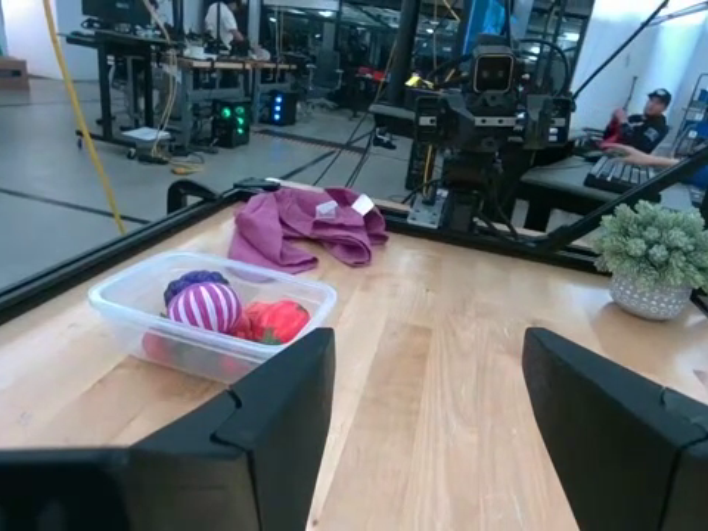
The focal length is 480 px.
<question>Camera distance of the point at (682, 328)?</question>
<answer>about 57.2 cm</answer>
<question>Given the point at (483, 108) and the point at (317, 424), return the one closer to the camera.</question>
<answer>the point at (317, 424)</answer>
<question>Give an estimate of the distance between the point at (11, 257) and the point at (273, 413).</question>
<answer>about 281.9 cm</answer>
